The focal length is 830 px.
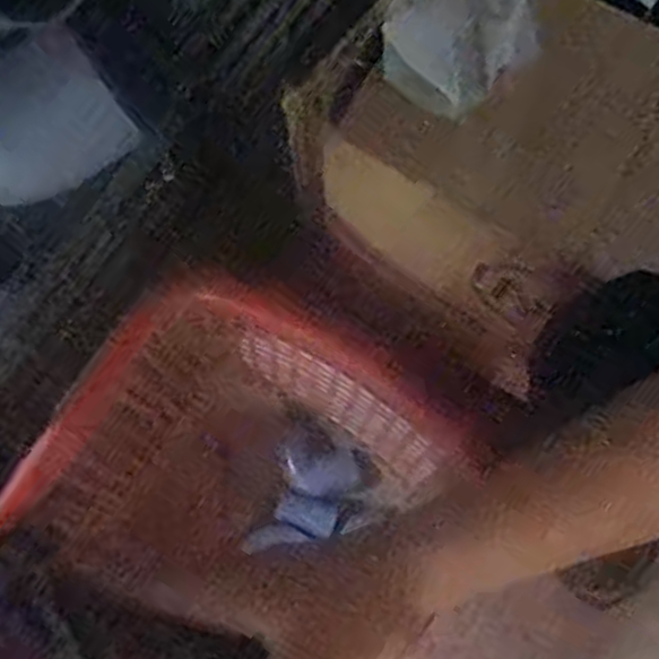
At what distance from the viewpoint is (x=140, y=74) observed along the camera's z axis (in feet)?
1.953

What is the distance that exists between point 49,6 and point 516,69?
1.068 feet

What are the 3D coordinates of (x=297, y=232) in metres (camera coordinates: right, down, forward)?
(-0.026, -0.079, 0.679)

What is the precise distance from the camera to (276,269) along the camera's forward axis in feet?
2.228

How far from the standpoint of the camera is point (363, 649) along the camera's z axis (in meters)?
0.809

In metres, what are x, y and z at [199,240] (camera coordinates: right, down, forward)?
(-0.101, -0.069, 0.653)

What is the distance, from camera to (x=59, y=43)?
0.559 metres

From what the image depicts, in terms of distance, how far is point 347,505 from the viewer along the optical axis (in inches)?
32.97

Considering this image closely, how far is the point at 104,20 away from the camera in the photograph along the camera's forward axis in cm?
56.9

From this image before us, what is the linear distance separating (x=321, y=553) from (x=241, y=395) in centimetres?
17.7

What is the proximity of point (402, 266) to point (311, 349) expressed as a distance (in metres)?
0.101

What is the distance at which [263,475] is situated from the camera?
83.1 cm

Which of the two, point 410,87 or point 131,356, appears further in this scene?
point 131,356

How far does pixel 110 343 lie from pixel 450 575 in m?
0.428

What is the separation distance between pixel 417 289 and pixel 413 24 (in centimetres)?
20.3

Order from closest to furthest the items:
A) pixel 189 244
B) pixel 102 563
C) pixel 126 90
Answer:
1. pixel 126 90
2. pixel 189 244
3. pixel 102 563

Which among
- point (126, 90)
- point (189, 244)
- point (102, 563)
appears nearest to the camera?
point (126, 90)

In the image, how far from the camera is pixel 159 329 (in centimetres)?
69.2

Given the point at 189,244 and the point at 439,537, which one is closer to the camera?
the point at 189,244

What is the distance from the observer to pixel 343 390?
0.721 meters

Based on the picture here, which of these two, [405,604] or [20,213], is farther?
[405,604]

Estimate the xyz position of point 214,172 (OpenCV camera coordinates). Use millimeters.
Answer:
(-88, -120, 645)

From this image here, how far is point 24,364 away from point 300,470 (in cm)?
30.8
